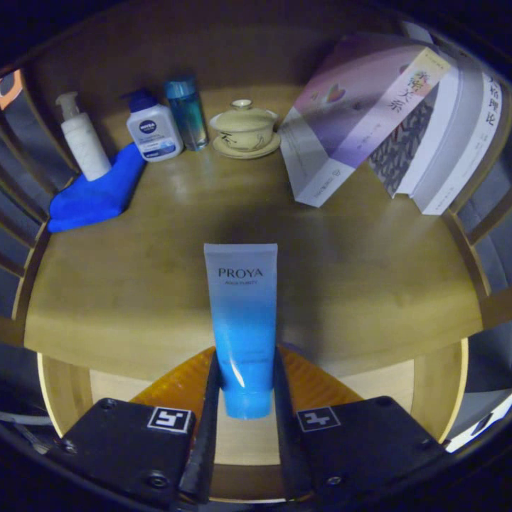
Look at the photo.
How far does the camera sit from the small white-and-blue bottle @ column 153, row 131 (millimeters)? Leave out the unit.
230

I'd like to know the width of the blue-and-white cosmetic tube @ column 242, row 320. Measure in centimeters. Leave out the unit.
3.1

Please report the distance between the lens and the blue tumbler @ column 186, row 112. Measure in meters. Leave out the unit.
0.228

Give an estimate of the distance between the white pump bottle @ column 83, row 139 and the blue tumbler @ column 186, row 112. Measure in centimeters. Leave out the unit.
15.3

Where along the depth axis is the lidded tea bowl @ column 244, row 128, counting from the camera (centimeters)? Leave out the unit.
21.0

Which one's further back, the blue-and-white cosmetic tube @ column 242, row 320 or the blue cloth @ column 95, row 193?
blue cloth

